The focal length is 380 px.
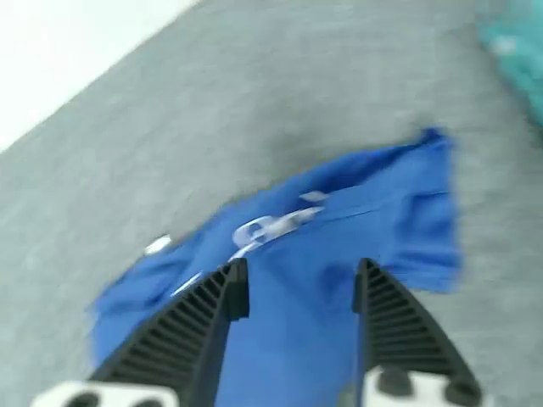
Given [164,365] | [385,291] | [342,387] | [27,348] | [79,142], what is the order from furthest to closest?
[79,142]
[27,348]
[342,387]
[385,291]
[164,365]

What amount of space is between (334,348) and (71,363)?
21.7cm

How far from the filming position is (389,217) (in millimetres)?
304

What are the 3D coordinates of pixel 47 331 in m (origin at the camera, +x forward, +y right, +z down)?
(0.329, -0.190, 0.109)

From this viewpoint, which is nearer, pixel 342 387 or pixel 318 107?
pixel 342 387

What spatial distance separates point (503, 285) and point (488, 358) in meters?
0.055

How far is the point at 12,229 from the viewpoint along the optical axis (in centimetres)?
35.9

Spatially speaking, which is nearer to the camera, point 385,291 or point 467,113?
point 385,291

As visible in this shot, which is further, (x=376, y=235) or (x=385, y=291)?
(x=376, y=235)

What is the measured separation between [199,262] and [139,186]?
0.310 ft

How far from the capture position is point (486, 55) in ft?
1.118

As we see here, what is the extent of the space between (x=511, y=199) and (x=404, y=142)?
0.094 meters

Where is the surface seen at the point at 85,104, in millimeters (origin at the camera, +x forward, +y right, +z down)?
(384, -184, -100)

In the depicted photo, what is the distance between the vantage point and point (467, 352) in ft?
0.930

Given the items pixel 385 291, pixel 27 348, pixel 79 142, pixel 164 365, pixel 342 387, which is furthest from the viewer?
pixel 79 142

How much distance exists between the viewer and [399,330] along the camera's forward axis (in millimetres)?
94

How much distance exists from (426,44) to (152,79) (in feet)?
0.860

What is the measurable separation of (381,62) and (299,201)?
15.3 cm

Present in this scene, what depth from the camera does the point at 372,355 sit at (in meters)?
0.086

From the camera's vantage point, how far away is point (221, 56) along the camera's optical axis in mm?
377

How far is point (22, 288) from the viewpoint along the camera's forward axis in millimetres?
342

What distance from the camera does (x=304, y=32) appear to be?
0.372 meters

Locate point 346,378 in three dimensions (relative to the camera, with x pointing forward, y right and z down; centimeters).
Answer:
(28.9, 5.7, 13.1)
